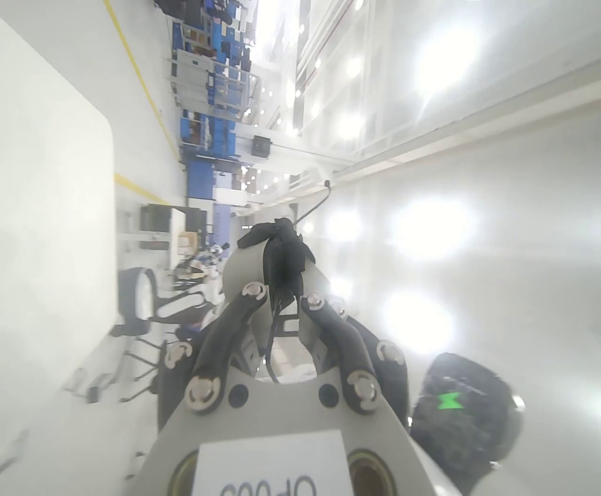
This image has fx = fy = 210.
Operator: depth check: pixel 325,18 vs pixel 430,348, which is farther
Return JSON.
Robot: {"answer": "pixel 325,18"}
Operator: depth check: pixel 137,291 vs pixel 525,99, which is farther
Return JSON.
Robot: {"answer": "pixel 525,99"}
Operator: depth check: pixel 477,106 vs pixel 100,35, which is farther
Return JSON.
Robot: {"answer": "pixel 477,106"}
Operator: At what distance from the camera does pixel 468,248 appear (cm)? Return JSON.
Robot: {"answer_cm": 359}
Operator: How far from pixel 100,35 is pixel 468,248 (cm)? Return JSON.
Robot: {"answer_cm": 536}
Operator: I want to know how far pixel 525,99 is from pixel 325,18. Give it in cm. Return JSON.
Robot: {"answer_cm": 494}
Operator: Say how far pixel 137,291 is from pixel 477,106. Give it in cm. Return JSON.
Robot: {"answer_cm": 544}
